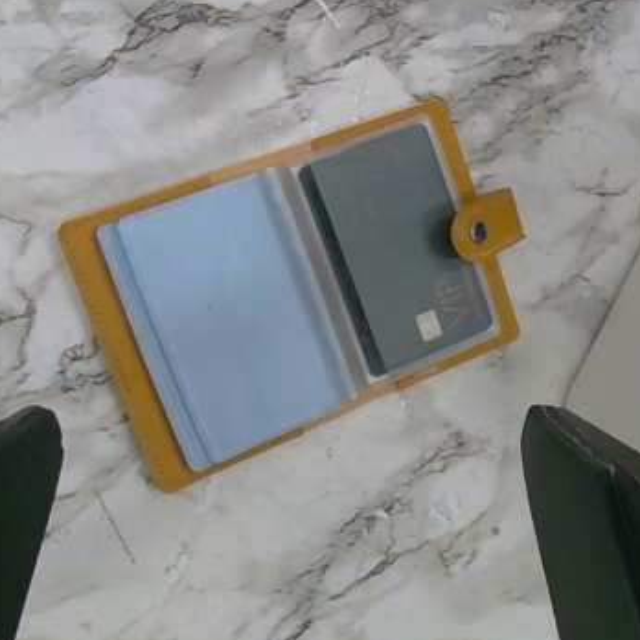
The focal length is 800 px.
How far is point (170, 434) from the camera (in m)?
0.29
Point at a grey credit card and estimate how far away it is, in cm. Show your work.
Location: (381, 205)
Edge pixels: (360, 144), (437, 353)
Size in the image = √((437 - 360)² + (353 - 144)²) = 223 px
Actual size ≈ 8.7 cm
Depth = focal length · actual size / size in the image = 800 · 8.7 / 223 = 31.2 cm
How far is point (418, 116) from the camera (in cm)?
31.2
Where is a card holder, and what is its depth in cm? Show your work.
Location: (289, 285)
Edge pixels: (108, 360), (514, 203)
Size in the image = √((514 - 108)² + (360 - 203)²) = 435 px
Actual size ≈ 16.3 cm
Depth = focal length · actual size / size in the image = 800 · 16.3 / 435 = 30.0 cm
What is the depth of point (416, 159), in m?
0.31
